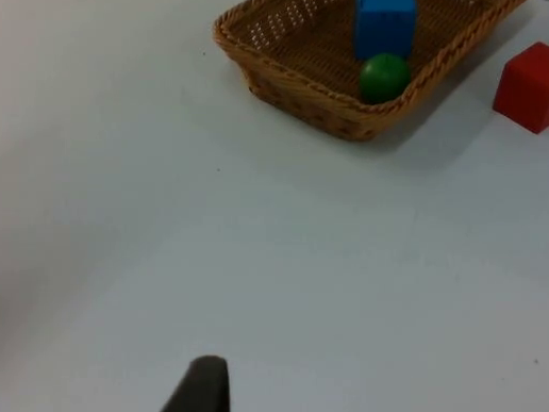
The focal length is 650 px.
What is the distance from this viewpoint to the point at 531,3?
0.705m

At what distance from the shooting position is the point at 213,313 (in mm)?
450

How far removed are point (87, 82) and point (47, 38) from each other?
94 mm

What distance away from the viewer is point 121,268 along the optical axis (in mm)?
478

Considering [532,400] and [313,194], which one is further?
[313,194]

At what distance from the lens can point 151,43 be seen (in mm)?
673

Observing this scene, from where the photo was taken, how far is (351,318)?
44.6cm

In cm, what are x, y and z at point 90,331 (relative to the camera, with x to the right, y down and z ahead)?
(-12.6, 8.7, 44.2)

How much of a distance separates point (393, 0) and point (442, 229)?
0.220m

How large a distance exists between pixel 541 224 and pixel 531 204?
2.0 centimetres

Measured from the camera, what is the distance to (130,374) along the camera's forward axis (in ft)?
1.378

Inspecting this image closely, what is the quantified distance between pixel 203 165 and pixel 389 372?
0.773ft

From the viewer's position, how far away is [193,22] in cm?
69.7

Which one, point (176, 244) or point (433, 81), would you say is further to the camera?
point (433, 81)

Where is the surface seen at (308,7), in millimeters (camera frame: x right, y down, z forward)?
(33, -194, 648)

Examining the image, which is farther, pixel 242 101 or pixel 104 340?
pixel 242 101

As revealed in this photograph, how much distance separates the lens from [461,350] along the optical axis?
1.406 ft

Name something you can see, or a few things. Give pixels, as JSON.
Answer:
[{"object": "basket", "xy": [268, 59]}]
